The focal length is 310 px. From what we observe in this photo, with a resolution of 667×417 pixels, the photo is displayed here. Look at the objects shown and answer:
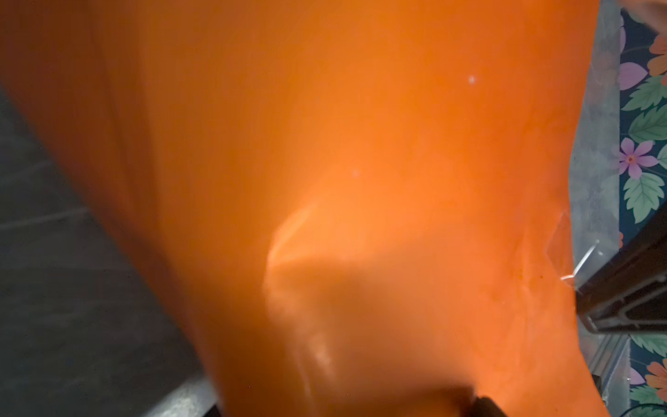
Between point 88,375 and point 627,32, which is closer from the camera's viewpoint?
point 88,375

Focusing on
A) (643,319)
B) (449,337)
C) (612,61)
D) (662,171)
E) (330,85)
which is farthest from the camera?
(662,171)

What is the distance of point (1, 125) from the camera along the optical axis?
0.087m

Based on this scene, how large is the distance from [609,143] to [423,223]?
1.810 ft

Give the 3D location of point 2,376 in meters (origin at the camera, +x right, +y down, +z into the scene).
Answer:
(-0.086, 0.042, 0.084)

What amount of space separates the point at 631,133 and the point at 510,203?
60.7 centimetres

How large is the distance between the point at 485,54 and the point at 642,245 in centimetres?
10.8

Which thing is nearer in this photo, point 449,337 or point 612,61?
point 449,337

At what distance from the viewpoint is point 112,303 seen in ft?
0.321

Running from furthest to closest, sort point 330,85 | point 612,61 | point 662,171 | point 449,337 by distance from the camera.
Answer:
point 662,171 → point 612,61 → point 449,337 → point 330,85

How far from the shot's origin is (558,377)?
0.108m

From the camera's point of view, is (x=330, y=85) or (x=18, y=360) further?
(x=18, y=360)

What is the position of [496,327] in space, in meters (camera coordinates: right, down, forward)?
(0.049, 0.034, 0.088)

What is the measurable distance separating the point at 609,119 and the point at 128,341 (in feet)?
1.941

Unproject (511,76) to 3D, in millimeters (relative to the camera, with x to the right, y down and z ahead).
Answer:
(38, -26, 66)

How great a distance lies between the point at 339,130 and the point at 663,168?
25.90 inches

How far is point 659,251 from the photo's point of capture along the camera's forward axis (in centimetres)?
10.4

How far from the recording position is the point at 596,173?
40.0 centimetres

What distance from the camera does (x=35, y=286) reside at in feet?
0.291

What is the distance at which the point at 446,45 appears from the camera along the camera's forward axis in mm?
58

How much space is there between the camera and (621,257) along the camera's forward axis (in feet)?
0.379

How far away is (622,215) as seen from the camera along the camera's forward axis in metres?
0.500
